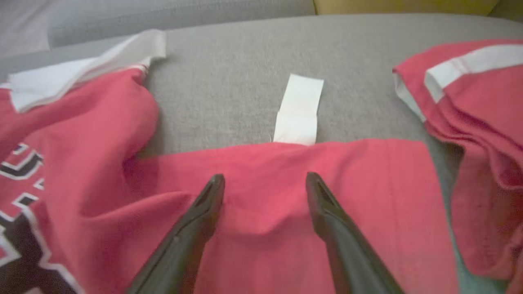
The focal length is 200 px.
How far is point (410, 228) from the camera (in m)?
0.098
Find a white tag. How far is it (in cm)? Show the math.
Position in the image: (298, 110)
Endpoints: (280, 107), (316, 112)
Span in pixels = sqrt((316 - 280)^2 + (112 - 107)^2) = 36 px
Real span: about 2.6 cm
Distance = focal length * real span / span in pixels = 200 * 2.6 / 36 = 14.4 cm
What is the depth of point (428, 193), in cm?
10.6
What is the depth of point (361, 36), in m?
0.204
